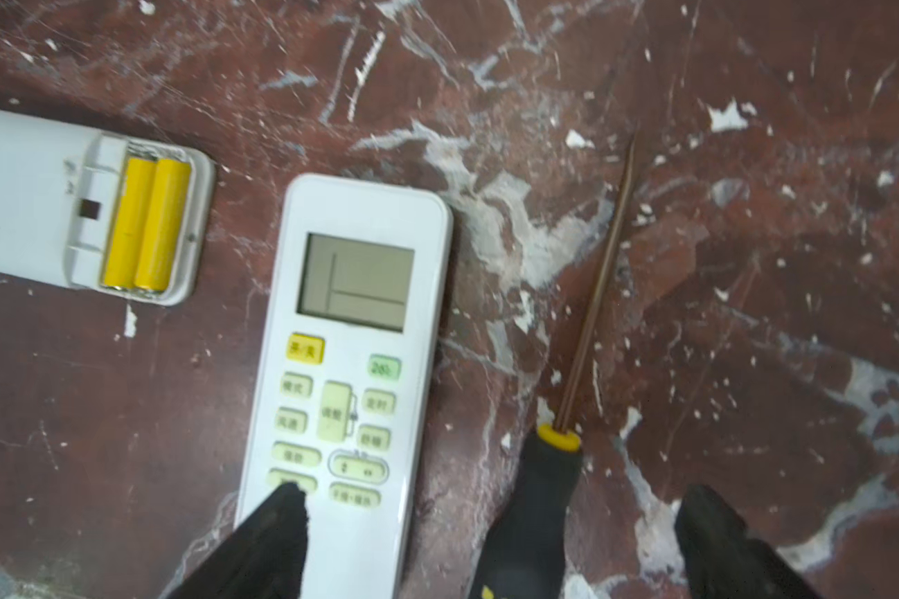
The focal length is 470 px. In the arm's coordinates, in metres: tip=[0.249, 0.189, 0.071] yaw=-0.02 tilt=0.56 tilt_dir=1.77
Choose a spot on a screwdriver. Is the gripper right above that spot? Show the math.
Screwdriver: pixel (522, 544)
Where the gripper would land: (507, 413)
Gap right in the image ≈ 0.006 m
Gap up in the image ≈ -0.031 m
Image right, in the arm's axes = (cos(yaw), sin(yaw)) = (cos(-0.02), sin(-0.02)) = (1.000, -0.020)
Image up, in the arm's axes = (-sin(yaw), cos(yaw)) = (0.020, 1.000)
Move = gap right × image right + gap up × image up = 0.006 × (1.000, -0.020) + (-0.031) × (0.020, 1.000) = (0.005, -0.031) m
Target = tip + move = (0.249, 0.189) + (0.005, -0.031) = (0.254, 0.158) m
Length of the move = √(0.005² + (-0.031)²) = 0.031 m
Lined up (within 0.02 m)? 0.031 ≥ 0.02, so no
